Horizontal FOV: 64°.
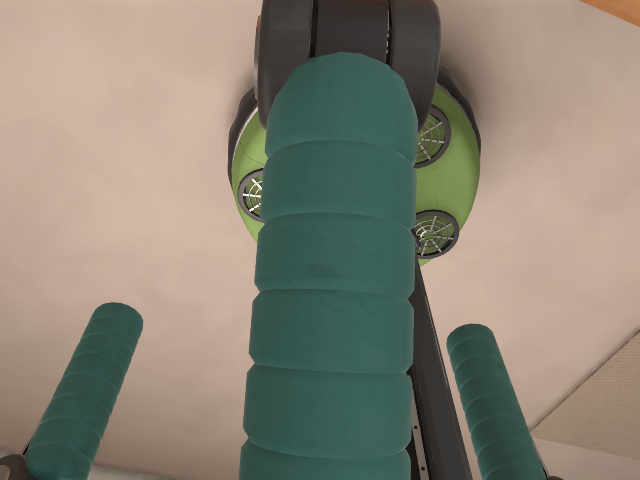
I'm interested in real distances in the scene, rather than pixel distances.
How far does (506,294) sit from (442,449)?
3.329 ft

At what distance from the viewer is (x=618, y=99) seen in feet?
4.002

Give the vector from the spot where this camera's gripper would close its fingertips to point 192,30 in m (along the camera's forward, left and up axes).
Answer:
(0.982, 0.271, 0.454)

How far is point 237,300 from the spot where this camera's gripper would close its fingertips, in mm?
1515

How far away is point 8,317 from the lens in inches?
64.87

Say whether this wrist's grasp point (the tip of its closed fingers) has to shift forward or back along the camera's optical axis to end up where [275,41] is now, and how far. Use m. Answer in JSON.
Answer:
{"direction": "back", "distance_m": 0.087}

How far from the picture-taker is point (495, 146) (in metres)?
1.292

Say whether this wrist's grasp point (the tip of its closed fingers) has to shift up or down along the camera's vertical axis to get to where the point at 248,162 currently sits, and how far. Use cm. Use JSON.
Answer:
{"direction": "up", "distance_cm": 15.9}

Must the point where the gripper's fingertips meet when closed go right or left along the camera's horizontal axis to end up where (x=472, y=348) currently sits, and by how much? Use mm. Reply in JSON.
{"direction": "right", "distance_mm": 45}

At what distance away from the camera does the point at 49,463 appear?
0.346ft

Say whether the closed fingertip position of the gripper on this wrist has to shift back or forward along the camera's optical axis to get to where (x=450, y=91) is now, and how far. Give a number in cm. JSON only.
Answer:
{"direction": "forward", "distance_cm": 92.6}

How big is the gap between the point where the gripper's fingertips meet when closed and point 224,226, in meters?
1.331

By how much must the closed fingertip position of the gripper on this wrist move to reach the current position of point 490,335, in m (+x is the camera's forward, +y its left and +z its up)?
(0.013, -0.051, -0.025)

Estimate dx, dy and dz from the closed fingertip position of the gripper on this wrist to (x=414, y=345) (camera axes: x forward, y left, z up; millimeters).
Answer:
(703, -157, -169)

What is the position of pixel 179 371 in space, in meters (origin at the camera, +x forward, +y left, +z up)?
(1.824, 0.497, -0.465)

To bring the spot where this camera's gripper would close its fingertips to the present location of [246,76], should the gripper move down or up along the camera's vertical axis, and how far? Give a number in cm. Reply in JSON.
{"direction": "up", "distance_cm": 37.5}

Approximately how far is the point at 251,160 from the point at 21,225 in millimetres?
795

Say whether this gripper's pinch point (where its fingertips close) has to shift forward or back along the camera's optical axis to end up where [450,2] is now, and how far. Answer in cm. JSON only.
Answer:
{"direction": "forward", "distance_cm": 95.3}

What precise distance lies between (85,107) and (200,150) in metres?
0.279

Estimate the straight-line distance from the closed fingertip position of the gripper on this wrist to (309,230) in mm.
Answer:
91
